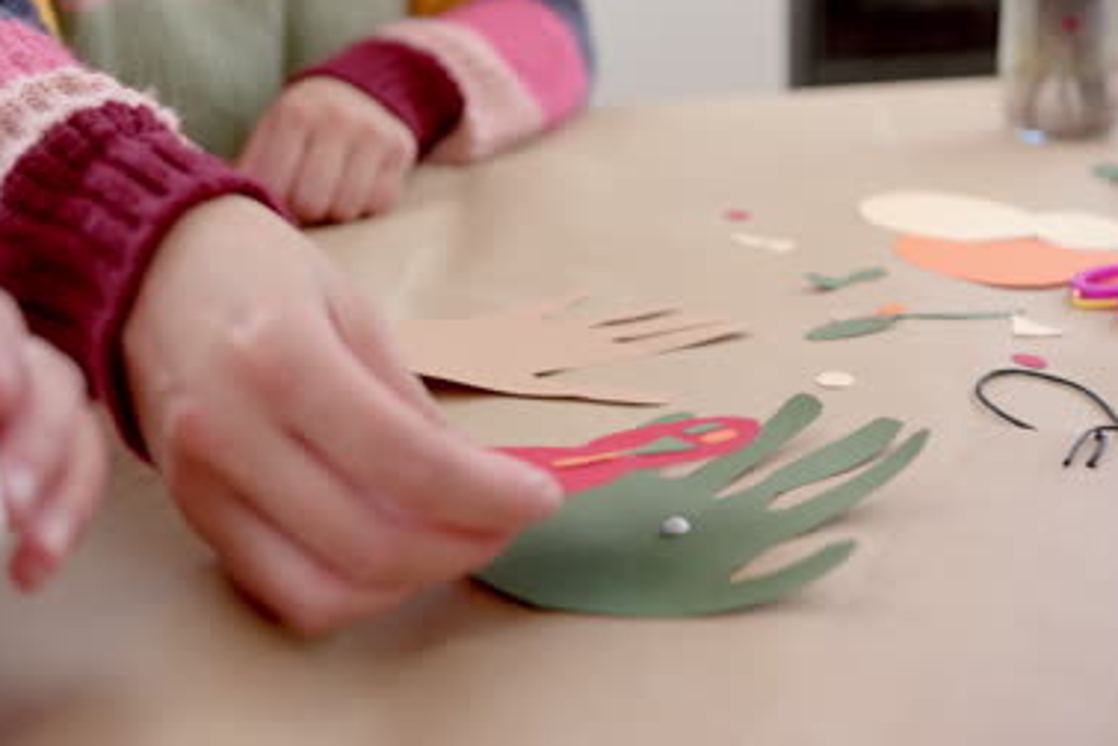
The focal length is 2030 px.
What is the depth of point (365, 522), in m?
0.51
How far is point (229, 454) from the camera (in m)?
0.51
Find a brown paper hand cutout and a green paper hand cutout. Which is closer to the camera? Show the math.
Brown paper hand cutout: at (551, 347), depth ≈ 70.3 cm
Green paper hand cutout: at (720, 528), depth ≈ 56.5 cm
Depths: 56.5 < 70.3
Closer: green paper hand cutout
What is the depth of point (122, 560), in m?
0.55
